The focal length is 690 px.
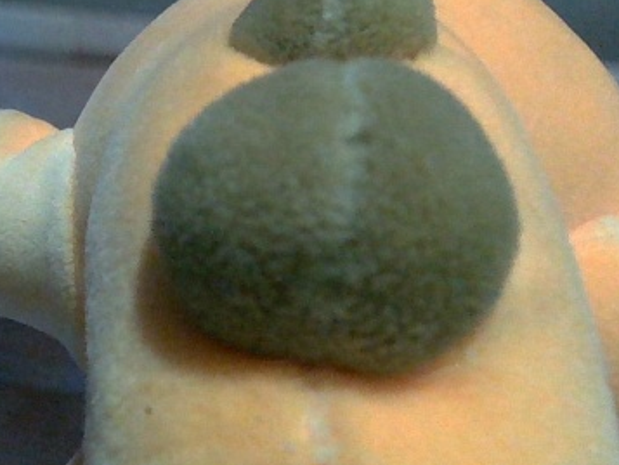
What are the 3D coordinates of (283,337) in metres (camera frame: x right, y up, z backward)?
(-0.002, -0.009, -0.061)

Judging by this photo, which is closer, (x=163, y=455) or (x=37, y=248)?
(x=163, y=455)

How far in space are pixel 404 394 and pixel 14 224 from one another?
0.090 metres

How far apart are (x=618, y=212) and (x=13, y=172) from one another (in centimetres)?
11.5

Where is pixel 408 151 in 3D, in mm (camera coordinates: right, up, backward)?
(9, 7, -62)

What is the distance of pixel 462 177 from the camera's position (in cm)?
6.4

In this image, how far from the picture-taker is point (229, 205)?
0.195ft

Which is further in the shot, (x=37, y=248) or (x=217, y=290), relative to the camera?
(x=37, y=248)

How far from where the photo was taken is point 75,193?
0.396 ft

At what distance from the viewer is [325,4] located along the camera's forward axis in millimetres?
70

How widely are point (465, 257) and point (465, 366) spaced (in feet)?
0.040

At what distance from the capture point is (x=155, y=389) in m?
0.066

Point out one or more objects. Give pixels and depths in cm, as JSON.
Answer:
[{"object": "plush toy", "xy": [338, 219], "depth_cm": 5.8}]

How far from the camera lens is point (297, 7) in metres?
0.071

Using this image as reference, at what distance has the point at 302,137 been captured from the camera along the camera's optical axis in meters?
0.060

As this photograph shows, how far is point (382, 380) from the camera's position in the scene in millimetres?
64
